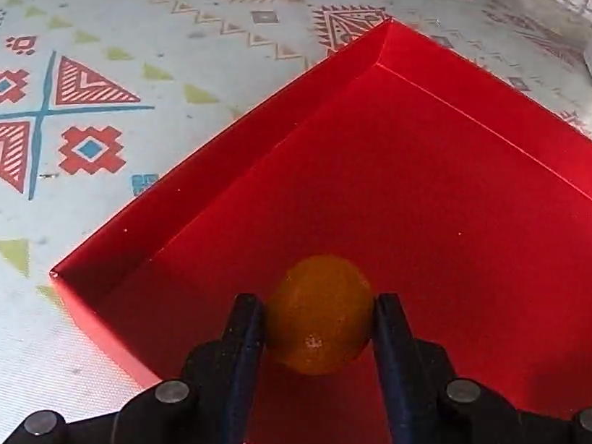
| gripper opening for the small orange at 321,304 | 2.8 centimetres |
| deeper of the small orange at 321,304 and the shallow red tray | the shallow red tray |
